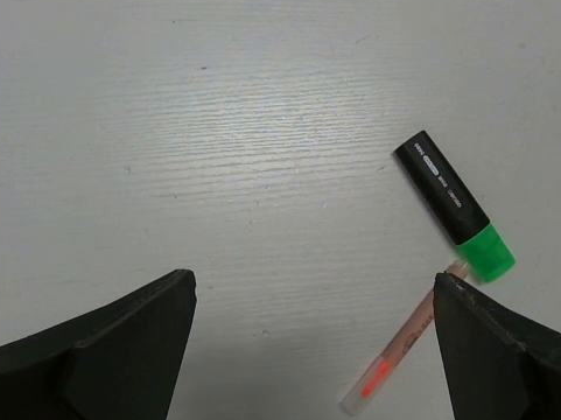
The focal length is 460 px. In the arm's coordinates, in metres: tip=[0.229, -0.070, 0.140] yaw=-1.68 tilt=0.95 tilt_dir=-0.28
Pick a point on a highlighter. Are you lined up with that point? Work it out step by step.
Highlighter: pixel (470, 231)
Going straight down, the gripper lands at: (271, 267)
Error right in the picture ≈ 0.122 m
Error up in the picture ≈ 0.021 m
Picture right, in the arm's axes = (cos(yaw), sin(yaw)) = (cos(-1.68), sin(-1.68)) = (-0.109, -0.994)
Picture up, in the arm's axes = (-sin(yaw), cos(yaw)) = (0.994, -0.109)
Move = error right × picture right + error up × picture up = 0.122 × (-0.109, -0.994) + 0.021 × (0.994, -0.109) = (0.008, -0.124) m
New position = tip + move = (0.229, -0.070) + (0.008, -0.124) = (0.237, -0.194) m
Length of the move = √(0.008² + (-0.124)²) = 0.124 m
Lined up (within 0.02 m)? 0.124 ≥ 0.02, so no
